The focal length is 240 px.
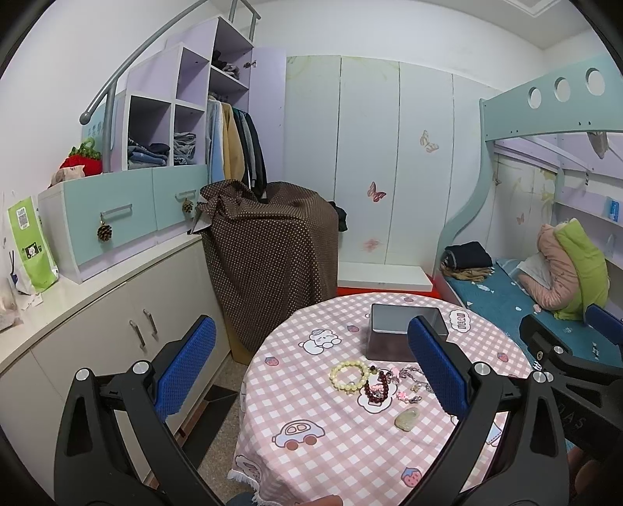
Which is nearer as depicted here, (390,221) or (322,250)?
(322,250)

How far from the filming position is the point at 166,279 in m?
0.71

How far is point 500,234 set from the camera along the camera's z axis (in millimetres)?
1386

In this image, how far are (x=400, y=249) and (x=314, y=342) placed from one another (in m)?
1.30

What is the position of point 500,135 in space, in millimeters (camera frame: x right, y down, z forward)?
(1151, -700, 988)

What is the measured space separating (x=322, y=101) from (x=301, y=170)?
499 mm

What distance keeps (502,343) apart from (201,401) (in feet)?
3.87

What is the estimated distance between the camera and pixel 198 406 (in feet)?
2.79

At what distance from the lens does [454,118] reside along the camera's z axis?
122.1 cm

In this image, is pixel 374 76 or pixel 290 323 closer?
pixel 290 323

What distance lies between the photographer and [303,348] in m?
0.42

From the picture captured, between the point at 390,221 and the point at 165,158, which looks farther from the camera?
the point at 390,221

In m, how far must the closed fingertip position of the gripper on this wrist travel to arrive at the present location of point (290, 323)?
0.39

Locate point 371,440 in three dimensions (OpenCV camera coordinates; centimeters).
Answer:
(7.9, 25.3, 23.7)

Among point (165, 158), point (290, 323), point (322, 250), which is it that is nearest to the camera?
point (290, 323)

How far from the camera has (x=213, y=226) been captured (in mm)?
929

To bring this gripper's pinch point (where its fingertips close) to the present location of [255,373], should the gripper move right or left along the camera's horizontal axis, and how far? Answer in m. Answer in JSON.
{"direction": "left", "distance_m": 0.095}

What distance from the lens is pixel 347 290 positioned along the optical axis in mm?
1368

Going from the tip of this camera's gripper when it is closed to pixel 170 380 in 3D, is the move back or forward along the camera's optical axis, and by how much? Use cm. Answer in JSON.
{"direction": "back", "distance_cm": 6.7}

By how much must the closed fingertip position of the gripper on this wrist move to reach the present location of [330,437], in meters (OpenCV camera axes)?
(0.025, 0.213, 0.114)

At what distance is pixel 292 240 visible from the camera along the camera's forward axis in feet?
2.84

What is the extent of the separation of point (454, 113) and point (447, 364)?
1.75 m

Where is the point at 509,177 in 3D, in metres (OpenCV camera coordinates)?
(1.447, -0.536, 1.245)

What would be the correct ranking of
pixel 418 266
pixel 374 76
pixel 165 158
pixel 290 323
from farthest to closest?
1. pixel 418 266
2. pixel 374 76
3. pixel 165 158
4. pixel 290 323

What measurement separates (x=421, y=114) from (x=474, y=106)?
1.464ft

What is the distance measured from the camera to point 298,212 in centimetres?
93.5

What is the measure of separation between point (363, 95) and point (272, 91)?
588 millimetres
